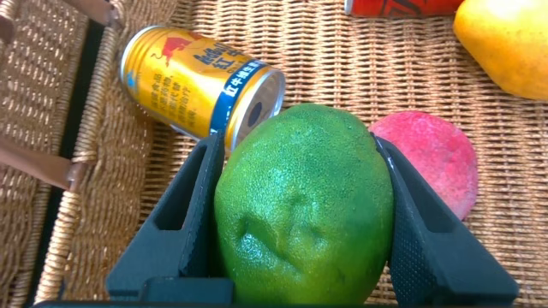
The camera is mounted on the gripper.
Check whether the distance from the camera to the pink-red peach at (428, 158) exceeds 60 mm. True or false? true
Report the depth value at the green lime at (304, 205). approx. 81 mm
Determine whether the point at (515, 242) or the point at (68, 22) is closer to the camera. the point at (515, 242)
